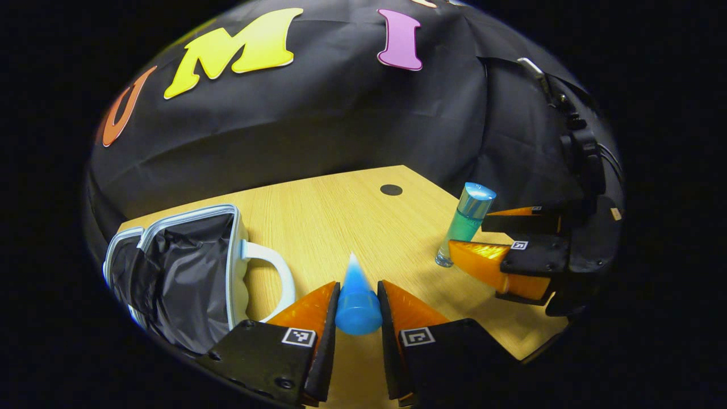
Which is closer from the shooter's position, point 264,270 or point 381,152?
point 264,270

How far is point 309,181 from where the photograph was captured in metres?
0.431

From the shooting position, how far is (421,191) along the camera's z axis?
42.6 centimetres

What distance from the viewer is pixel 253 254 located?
193mm

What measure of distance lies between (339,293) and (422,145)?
0.532 metres

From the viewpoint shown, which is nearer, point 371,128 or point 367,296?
point 367,296

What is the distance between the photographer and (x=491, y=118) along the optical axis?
0.449 m

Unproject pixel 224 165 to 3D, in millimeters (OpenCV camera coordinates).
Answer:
(-310, -104, 306)

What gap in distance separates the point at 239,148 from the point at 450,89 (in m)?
0.634

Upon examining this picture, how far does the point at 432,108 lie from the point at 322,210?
46.3cm

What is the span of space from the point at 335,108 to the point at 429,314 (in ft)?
1.391

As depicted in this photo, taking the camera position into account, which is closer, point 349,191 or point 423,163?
point 349,191

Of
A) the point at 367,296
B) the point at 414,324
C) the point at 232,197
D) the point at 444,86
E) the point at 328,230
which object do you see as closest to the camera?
the point at 414,324

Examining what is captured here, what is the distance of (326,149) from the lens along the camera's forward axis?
0.403 metres

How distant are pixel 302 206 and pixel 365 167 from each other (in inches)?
8.82

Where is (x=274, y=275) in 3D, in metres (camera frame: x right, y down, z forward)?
(-0.123, 0.109, 0.211)

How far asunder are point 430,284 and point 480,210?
13.4 cm

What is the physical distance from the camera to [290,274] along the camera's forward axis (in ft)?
0.614

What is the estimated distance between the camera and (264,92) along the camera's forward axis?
0.253 meters

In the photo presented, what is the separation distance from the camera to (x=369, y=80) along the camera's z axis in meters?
0.326

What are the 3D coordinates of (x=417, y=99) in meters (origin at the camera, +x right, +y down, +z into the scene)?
(0.155, -0.343, 0.408)

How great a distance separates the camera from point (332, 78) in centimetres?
29.2

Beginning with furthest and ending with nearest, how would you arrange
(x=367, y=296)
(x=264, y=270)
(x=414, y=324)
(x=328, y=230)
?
(x=328, y=230), (x=264, y=270), (x=367, y=296), (x=414, y=324)
